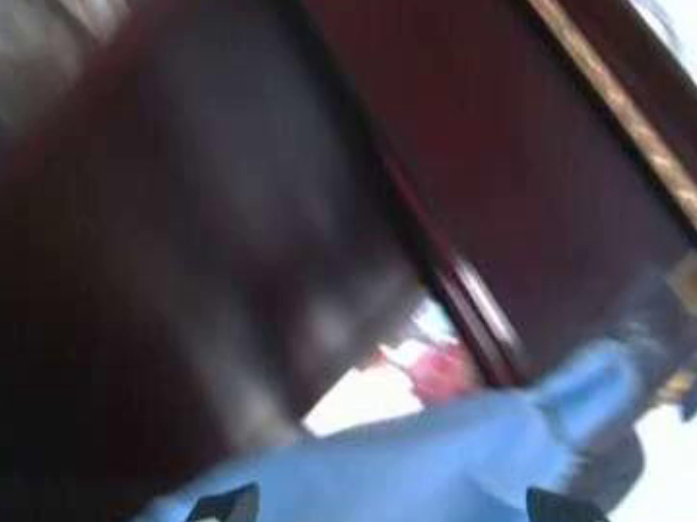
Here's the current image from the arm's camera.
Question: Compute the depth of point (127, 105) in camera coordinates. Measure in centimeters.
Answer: 52.6 centimetres

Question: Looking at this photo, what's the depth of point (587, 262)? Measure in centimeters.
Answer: 40.6 centimetres

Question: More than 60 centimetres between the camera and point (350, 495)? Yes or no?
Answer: No

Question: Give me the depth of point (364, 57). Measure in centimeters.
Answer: 48.0 centimetres

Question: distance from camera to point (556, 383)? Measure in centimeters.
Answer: 38.3 centimetres

